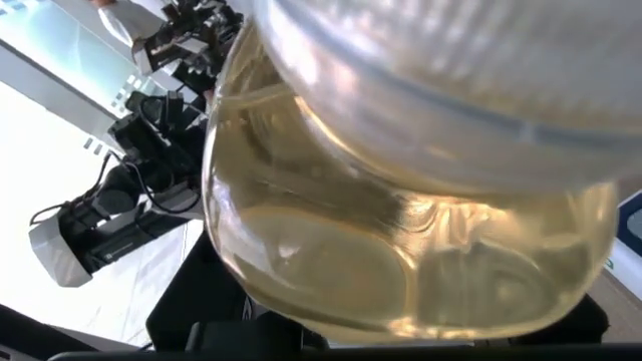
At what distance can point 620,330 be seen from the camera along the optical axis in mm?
302

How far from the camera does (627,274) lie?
29.4 cm

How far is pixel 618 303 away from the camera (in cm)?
31.4
